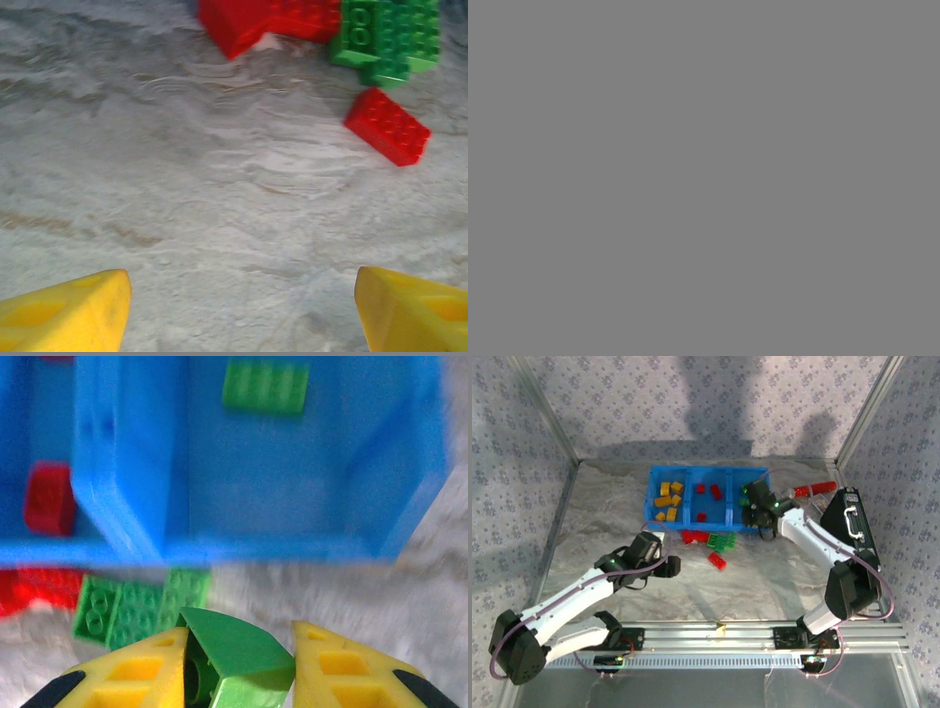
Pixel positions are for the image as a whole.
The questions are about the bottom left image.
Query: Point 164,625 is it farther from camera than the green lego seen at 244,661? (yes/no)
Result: Yes
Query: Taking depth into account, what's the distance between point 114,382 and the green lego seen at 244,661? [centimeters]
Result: 13.3 centimeters
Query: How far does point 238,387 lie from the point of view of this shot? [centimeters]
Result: 21.9 centimeters
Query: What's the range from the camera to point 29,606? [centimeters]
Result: 25.3 centimeters
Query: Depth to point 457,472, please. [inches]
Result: 8.5 inches
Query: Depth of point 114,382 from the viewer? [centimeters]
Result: 13.3 centimeters
